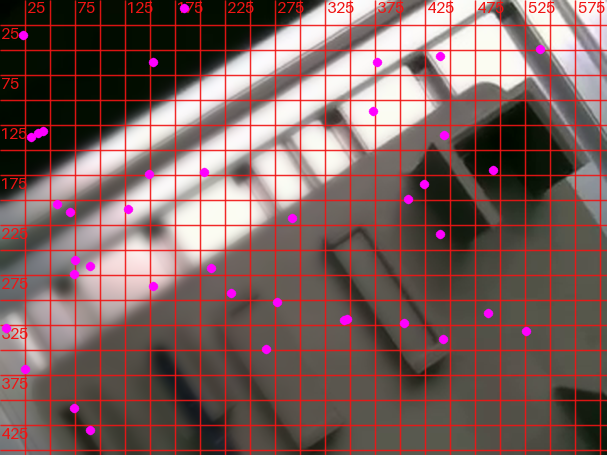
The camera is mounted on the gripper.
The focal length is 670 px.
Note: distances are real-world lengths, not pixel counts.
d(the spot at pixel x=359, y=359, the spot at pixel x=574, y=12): 0.157 m
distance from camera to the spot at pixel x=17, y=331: 0.246 m
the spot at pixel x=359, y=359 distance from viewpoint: 0.238 m
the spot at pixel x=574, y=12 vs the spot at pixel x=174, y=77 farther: the spot at pixel x=174, y=77
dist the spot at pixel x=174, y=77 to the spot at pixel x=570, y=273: 0.898 m
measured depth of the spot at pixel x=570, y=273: 0.243 m
